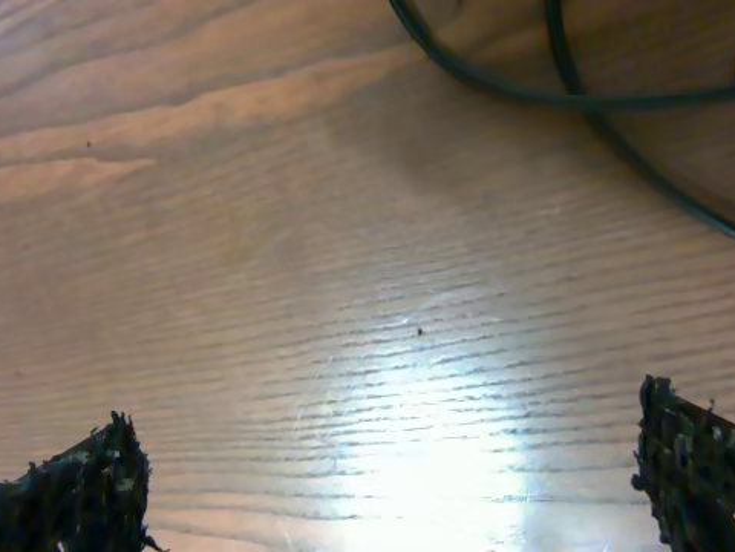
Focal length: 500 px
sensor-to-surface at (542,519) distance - 18.6 centimetres
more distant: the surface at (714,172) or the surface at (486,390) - The surface at (486,390)
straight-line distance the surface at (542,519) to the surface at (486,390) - 5.4 centimetres
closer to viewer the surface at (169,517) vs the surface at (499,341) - The surface at (499,341)
